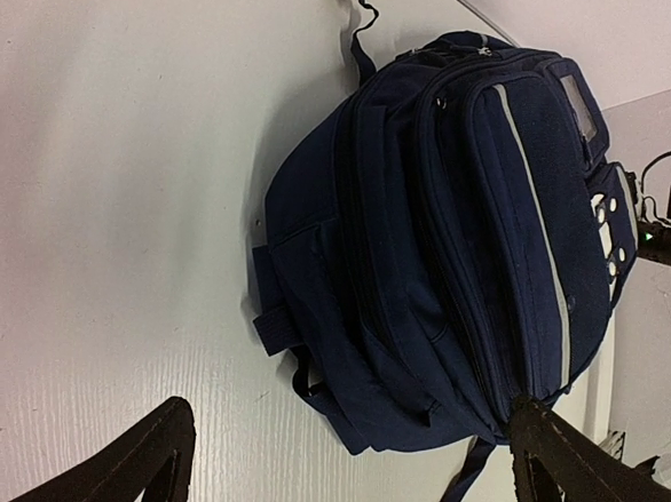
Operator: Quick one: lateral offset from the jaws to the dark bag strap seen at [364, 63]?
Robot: right 6 millimeters
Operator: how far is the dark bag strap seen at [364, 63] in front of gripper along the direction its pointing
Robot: 305 millimeters
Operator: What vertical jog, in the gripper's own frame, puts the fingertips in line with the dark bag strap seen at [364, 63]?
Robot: up 74 millimeters
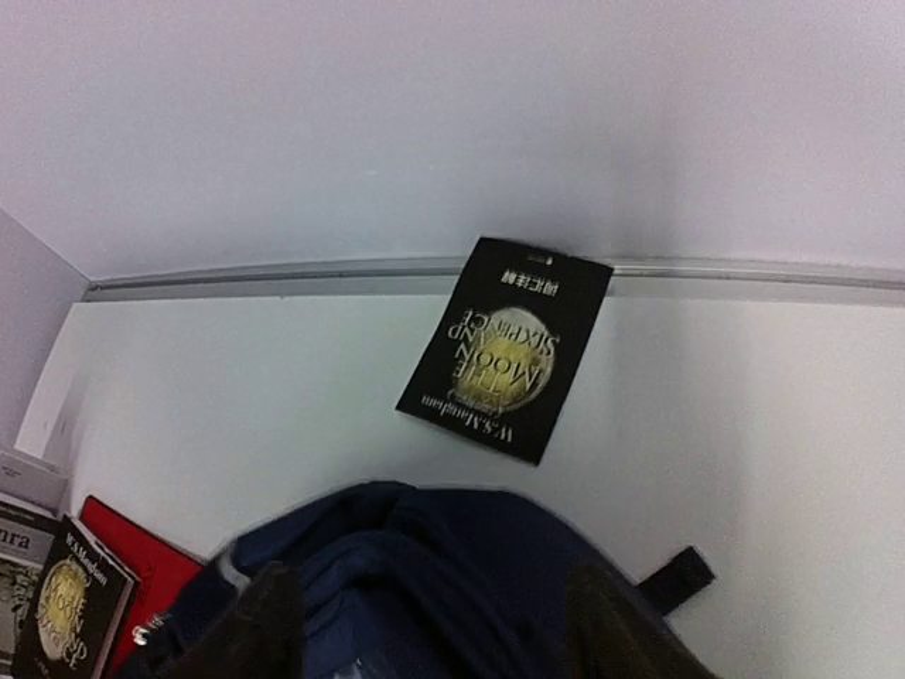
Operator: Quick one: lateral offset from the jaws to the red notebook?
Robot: left 237 millimeters
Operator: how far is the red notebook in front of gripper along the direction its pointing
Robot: 154 millimeters
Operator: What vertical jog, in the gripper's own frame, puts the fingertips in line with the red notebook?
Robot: down 236 millimeters
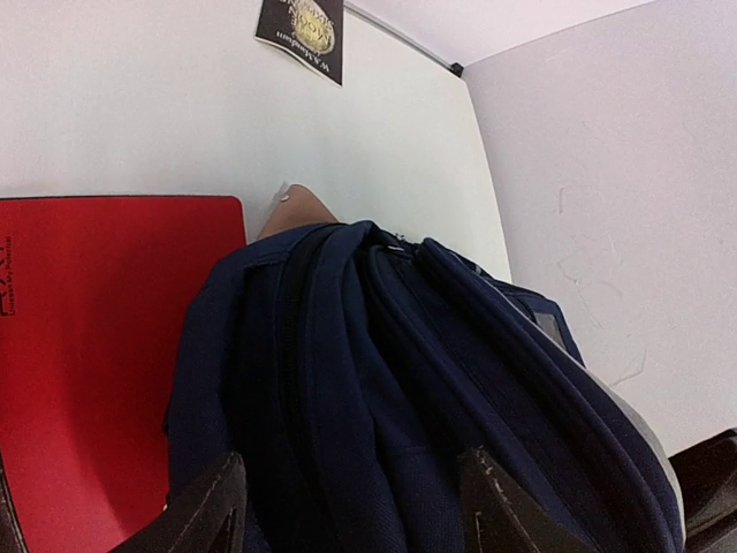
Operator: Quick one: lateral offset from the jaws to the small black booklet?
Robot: left 55 millimeters
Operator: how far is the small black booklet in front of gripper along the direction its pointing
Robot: 352 millimeters
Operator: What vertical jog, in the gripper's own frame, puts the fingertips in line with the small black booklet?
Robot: up 159 millimeters
